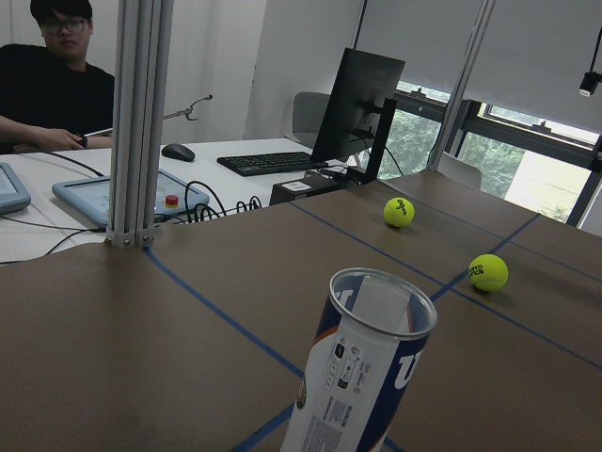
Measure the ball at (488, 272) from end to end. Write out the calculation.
Real size ≈ 6.9 cm
Edges: (488, 254), (488, 291)
Size in pixels = 291 − 254 = 37 px
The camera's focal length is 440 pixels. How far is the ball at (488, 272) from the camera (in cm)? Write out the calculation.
Distance from the camera = focal length × real size ÷ size in pixels = 440 × 6.9 ÷ 37 = 82.1 cm
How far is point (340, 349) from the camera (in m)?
0.28
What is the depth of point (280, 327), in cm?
58.9
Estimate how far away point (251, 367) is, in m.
0.51
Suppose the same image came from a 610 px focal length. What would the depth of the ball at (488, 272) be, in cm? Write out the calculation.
Distance from the camera = focal length × real size ÷ size in pixels = 610 × 6.9 ÷ 37 = 113.8 cm
